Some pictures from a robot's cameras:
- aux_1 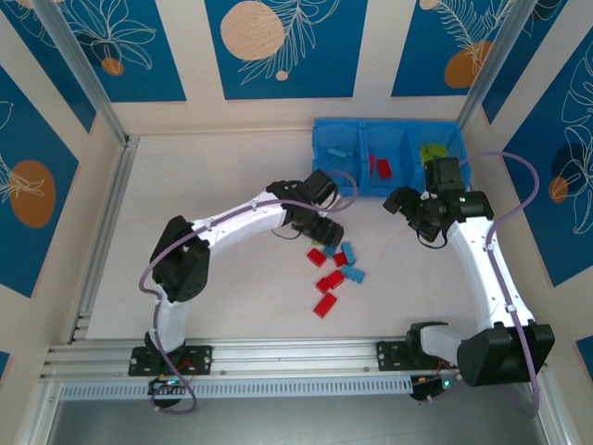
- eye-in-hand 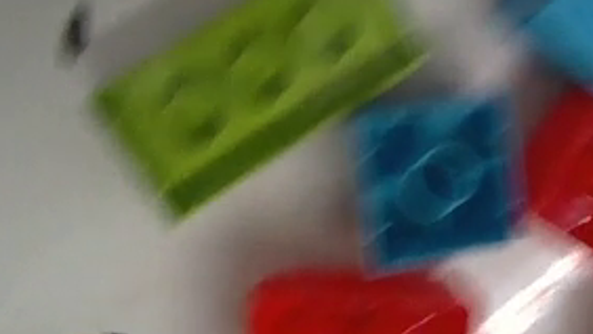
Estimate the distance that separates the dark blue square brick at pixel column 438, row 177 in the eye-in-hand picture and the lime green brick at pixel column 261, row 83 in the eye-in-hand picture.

4.2 cm.

